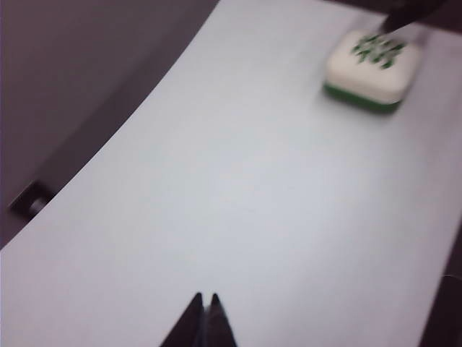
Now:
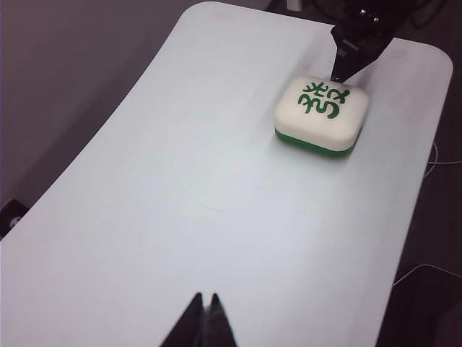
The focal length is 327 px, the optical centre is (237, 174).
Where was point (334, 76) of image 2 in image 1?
moved
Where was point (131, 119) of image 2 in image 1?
[167, 101]
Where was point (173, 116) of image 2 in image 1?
[211, 100]
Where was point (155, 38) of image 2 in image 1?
[189, 18]
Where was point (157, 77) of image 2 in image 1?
[195, 58]
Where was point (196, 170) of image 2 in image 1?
[233, 158]
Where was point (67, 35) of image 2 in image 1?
[103, 10]
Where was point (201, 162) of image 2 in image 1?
[239, 150]
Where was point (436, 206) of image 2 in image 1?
out of view
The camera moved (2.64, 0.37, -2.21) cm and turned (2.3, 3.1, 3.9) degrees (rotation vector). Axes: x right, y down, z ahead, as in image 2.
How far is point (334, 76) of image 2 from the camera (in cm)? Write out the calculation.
Match in image 1: it moved, so can't triangulate
Depth by eye ≈ 42.1 cm
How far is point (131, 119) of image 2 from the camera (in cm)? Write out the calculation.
Match in image 1: (167, 101)
Lens distortion: small
With the camera's turn undone = (167, 101) rotated by (-2.3, -3.1, -3.9) degrees = (144, 119)
Parallax in x = 144 - 131 = 13 px
Pixels from centre = 144 - 237 = -93 px
Depth = (focal length × move right - pixels from centre × move ahead) / parallax = (327 × 2.64 - (-93) × (-2.21)) / 13 = (863.28 - 205.53) / 13 = 657.75 / 13 = 50.6 cm
